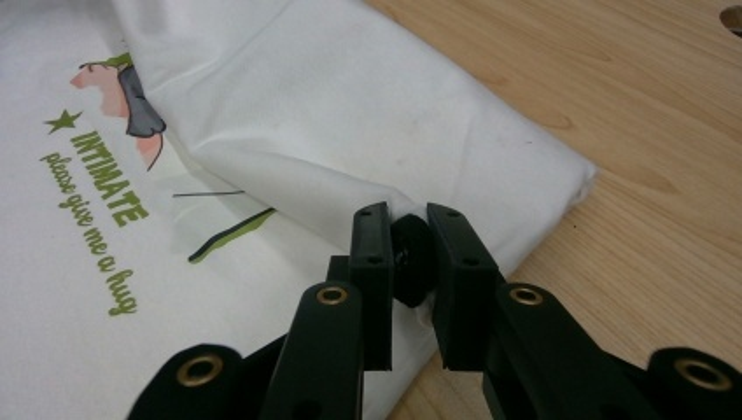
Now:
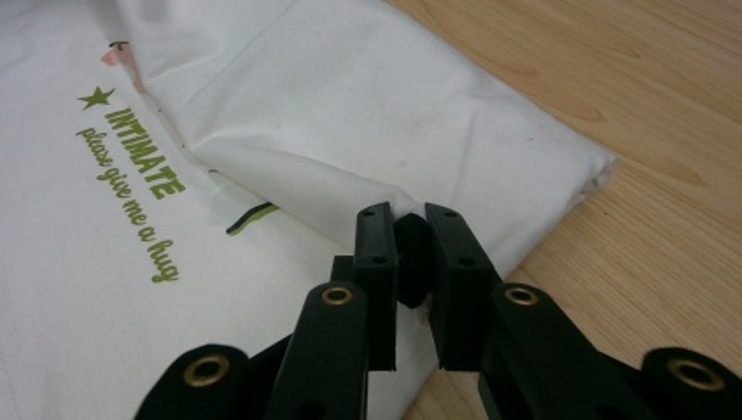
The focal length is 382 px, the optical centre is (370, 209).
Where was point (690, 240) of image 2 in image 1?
[661, 251]
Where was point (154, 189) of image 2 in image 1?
[117, 216]
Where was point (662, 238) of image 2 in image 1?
[632, 251]
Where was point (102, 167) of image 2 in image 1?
[64, 193]
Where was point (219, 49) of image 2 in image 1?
[181, 70]
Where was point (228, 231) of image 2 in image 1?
[190, 259]
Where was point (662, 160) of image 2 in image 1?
[633, 167]
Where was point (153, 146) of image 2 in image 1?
[117, 170]
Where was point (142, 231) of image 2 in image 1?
[102, 261]
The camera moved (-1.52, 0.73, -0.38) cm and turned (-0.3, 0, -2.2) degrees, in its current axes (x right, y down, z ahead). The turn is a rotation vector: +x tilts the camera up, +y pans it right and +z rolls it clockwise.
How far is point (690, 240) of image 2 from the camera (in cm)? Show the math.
Same point in image 1: (661, 251)
Lens distortion: small
With the camera's turn undone = (661, 251) rotated by (0.3, 0, 2.2) degrees = (659, 260)
Disparity in x = 659 − 690 = -31 px
Pixels from centre = 659 − 370 = 289 px
Depth = (focal length × move right − pixels from centre × move ahead) ÷ disparity = (382 × (-1.52) − 289 × (-0.38)) ÷ (-31) = (-580.64 − (-109.82)) ÷ (-31) = -470.82 ÷ (-31) = 15.2 cm
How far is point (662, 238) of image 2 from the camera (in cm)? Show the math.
Same point in image 1: (632, 251)
Lens distortion: small
With the camera's turn undone = (632, 251) rotated by (0.3, 0, 2.2) degrees = (630, 259)
Disparity in x = 630 − 662 = -32 px
Pixels from centre = 630 − 370 = 260 px
Depth = (focal length × move right − pixels from centre × move ahead) ÷ disparity = (382 × (-1.52) − 260 × (-0.38)) ÷ (-32) = (-580.64 − (-98.8)) ÷ (-32) = -481.84 ÷ (-32) = 15.1 cm
